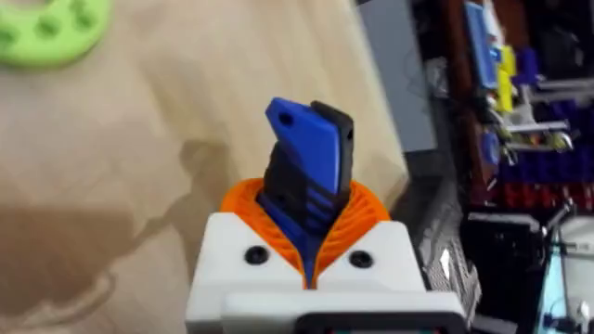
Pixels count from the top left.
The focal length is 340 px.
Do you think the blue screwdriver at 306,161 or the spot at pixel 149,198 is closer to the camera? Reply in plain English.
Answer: Of the two, the blue screwdriver at 306,161 and the spot at pixel 149,198, the one nearest the camera is the blue screwdriver at 306,161.
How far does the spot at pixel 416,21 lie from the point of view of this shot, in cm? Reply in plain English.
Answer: The range from the camera to the spot at pixel 416,21 is 127.5 cm.
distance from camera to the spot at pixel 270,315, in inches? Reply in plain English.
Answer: The spot at pixel 270,315 appears at a camera distance of 3.7 in.
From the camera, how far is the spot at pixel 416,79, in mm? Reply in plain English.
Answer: From where the picture was taken, the spot at pixel 416,79 is about 1293 mm away.
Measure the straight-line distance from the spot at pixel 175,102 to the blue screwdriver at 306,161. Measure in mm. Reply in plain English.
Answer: Measured point to point, the spot at pixel 175,102 and the blue screwdriver at 306,161 are 131 mm apart.
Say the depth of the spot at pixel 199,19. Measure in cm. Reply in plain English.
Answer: The distance between the lens and the spot at pixel 199,19 is 26.5 cm.
